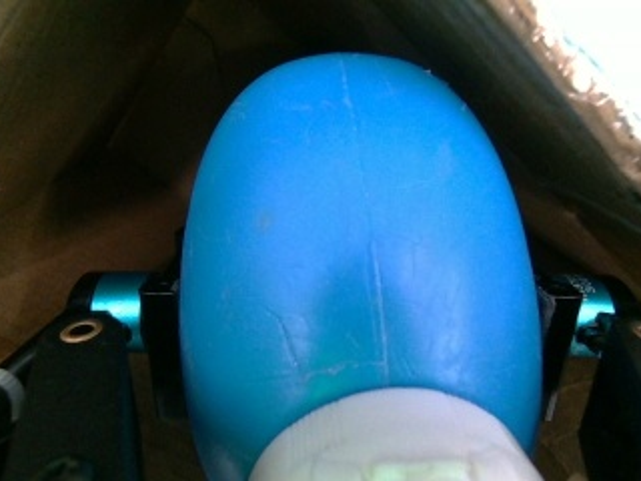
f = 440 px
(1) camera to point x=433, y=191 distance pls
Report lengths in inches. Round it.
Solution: 3 inches
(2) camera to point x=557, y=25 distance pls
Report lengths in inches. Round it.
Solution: 2 inches
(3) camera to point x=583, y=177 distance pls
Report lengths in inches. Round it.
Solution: 3 inches
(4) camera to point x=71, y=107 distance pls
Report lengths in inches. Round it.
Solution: 4 inches
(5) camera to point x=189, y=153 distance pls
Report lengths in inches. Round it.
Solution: 8 inches
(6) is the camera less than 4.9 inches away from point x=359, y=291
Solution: Yep
